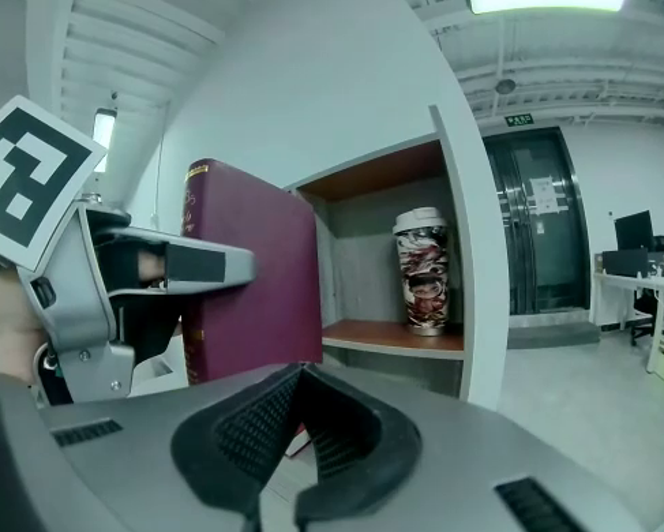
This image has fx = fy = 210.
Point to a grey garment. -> no grey garment in view
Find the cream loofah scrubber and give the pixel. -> not found
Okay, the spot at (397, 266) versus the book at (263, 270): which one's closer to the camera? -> the book at (263, 270)
